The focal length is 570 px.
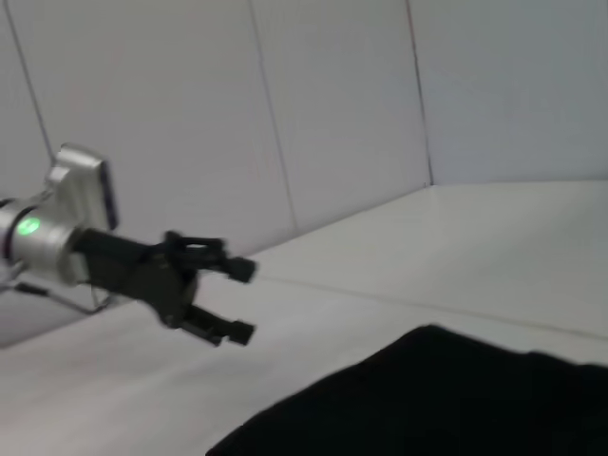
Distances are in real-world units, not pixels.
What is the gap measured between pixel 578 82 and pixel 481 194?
0.876 feet

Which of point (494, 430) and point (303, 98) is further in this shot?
point (303, 98)

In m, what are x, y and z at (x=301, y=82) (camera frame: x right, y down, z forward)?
(-0.015, -0.273, 1.069)

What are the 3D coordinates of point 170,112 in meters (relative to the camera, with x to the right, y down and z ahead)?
(-0.218, -0.183, 0.905)

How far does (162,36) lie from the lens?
889 millimetres

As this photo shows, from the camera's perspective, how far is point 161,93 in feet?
2.932

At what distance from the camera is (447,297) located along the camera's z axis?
25.52 inches

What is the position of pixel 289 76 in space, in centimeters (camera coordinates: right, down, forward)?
(-3.7, -27.9, 105.0)

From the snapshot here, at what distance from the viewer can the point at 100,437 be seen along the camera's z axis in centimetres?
48.8

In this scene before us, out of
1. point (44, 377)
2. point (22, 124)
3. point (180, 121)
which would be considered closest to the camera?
point (44, 377)

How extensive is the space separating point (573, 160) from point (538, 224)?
282mm

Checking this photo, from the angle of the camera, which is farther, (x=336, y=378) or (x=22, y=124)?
(x=22, y=124)

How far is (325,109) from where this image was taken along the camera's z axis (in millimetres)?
1113

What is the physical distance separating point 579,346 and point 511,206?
1.822 ft

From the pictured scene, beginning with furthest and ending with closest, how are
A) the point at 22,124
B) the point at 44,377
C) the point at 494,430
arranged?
the point at 22,124
the point at 44,377
the point at 494,430

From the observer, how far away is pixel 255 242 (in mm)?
1034

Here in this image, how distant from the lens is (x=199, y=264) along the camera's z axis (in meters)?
0.494

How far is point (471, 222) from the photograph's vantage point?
3.142ft

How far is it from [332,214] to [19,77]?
601 mm

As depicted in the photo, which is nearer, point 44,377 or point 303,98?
point 44,377

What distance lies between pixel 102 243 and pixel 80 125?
391 millimetres

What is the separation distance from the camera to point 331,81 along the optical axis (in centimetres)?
111.6

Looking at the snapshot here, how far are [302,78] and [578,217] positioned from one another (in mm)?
530
